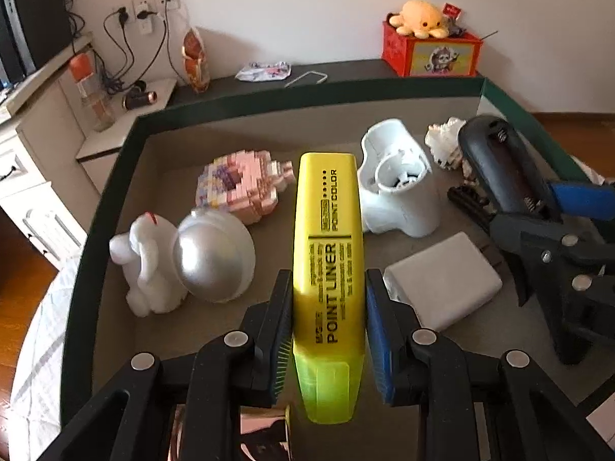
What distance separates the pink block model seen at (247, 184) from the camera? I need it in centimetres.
Roughly 17.7 centimetres from the viewpoint.
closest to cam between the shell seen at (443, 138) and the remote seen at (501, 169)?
The remote, it seems.
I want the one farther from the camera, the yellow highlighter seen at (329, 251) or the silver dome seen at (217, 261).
I'd go with the silver dome.
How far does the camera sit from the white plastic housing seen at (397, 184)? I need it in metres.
Close to 0.158 metres.
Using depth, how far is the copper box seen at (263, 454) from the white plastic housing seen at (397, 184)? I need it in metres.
I get 0.136 metres.
